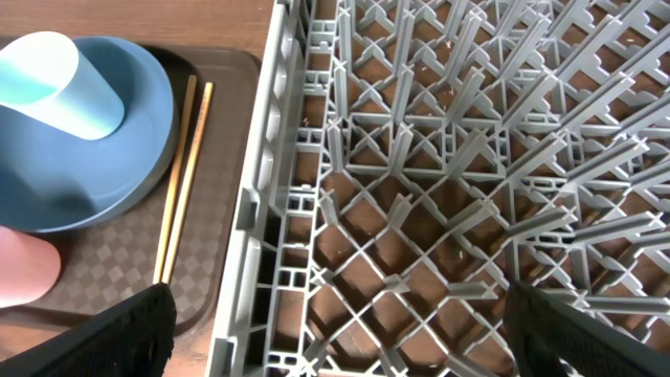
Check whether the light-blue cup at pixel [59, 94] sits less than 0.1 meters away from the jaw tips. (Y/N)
N
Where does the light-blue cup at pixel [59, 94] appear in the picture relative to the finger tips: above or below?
above
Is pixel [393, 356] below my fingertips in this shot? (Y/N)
Y
